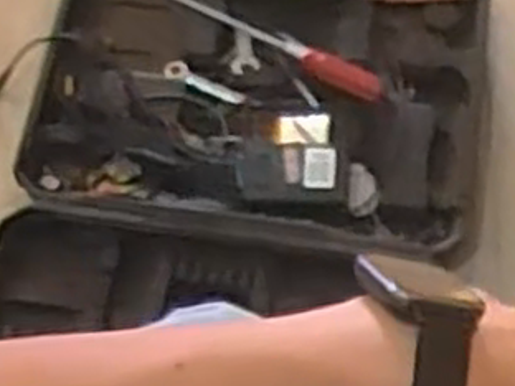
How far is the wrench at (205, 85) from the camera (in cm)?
114.8
